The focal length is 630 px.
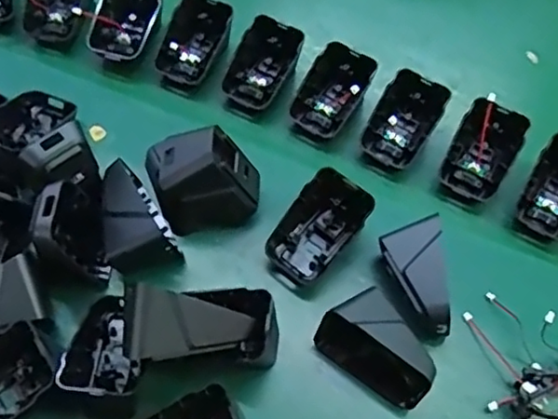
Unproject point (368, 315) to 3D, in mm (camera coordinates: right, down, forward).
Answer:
(50, 60, 352)

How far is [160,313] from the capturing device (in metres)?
0.32

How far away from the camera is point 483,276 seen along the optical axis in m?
0.40

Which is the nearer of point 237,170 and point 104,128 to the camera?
point 237,170

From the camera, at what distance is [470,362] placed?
0.38 m

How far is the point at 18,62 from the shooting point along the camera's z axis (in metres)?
0.50

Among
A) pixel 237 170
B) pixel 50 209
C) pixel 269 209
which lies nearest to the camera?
pixel 50 209

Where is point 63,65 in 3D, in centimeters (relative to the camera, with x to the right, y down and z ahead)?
(-17.0, -11.4, 49.9)

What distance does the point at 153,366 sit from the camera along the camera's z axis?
36.7cm

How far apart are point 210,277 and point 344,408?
0.12m

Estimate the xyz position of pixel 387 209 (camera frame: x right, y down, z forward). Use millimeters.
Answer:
(77, 0, 444)

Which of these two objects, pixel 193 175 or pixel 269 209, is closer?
pixel 193 175

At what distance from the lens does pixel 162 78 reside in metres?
0.49

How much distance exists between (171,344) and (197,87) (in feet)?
0.76

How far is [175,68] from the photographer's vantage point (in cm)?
48.6

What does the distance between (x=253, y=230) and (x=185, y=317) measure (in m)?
0.11

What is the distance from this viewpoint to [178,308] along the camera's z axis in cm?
32.1

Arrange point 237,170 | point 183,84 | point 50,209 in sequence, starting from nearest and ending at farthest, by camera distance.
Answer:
point 50,209
point 237,170
point 183,84

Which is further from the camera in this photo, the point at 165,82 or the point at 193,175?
the point at 165,82

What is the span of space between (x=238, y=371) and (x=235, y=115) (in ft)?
0.66

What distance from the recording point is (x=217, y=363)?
368mm

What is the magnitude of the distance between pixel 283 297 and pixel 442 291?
10.1cm

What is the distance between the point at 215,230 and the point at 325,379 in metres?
0.12
